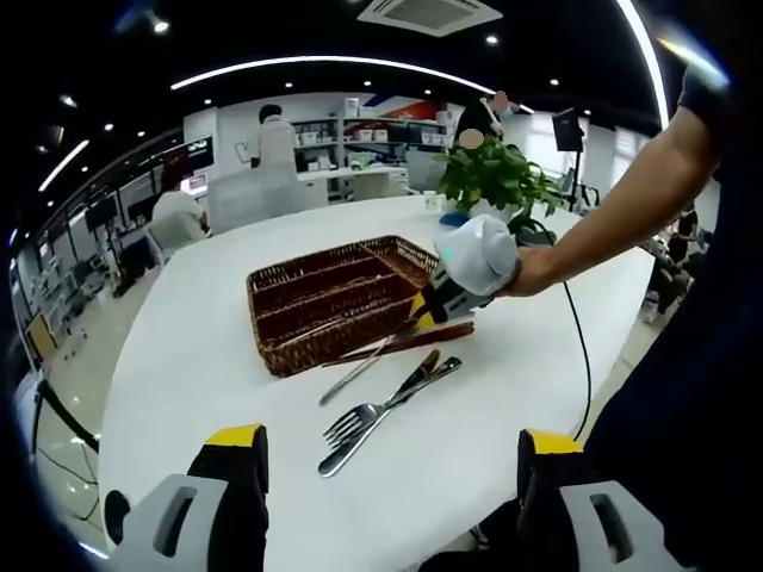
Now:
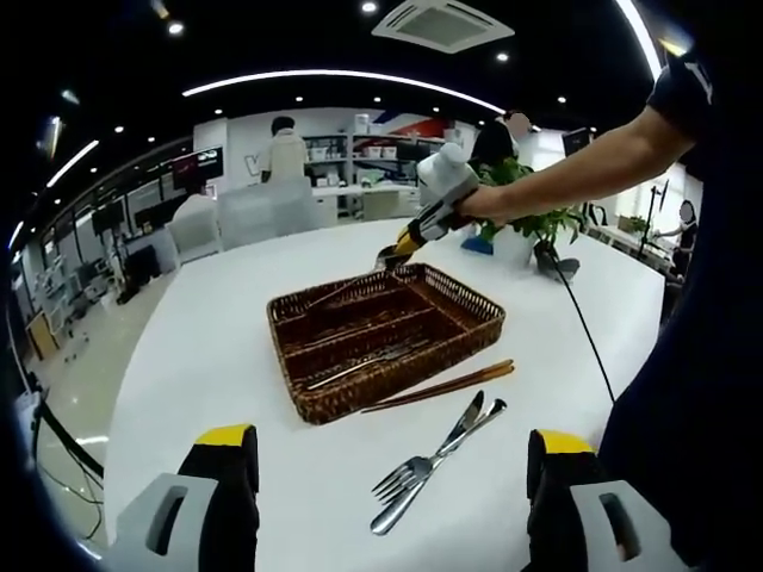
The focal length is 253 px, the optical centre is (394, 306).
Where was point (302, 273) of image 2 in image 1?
[283, 250]
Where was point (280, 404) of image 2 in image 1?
[254, 365]
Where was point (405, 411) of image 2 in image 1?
[362, 365]
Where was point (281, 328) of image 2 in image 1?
[257, 296]
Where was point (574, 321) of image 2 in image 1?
hidden
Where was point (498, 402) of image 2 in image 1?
[453, 359]
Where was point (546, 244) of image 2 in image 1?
[525, 218]
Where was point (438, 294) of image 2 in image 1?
[408, 264]
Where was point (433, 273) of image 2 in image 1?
[403, 244]
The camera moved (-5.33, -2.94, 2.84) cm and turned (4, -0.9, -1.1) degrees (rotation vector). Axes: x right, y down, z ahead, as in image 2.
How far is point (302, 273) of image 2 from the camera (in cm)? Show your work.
Match in image 1: (283, 250)
Lens distortion: too large to triangulate
Depth ~ 63.2 cm
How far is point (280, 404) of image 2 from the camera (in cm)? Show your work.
Match in image 1: (254, 365)
Lens distortion: too large to triangulate
Depth ~ 29.0 cm
